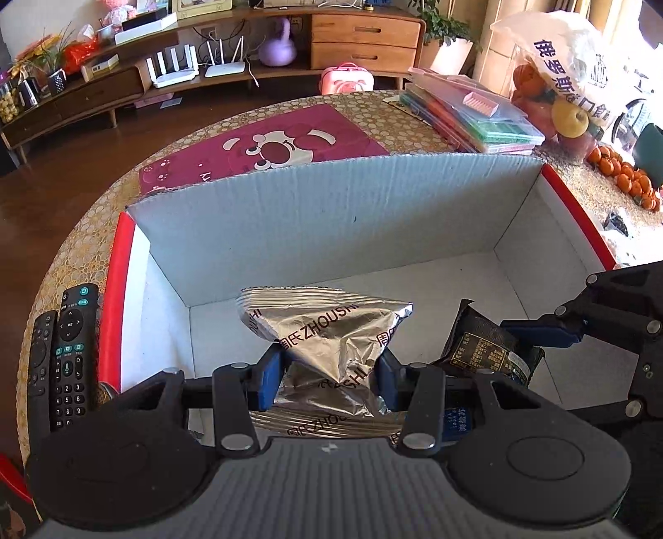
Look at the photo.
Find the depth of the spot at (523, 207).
21 centimeters
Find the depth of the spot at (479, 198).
20 centimeters
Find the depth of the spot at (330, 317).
15 centimeters
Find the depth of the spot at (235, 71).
122 centimeters
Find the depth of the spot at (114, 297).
11 centimeters
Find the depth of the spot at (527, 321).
16 centimeters
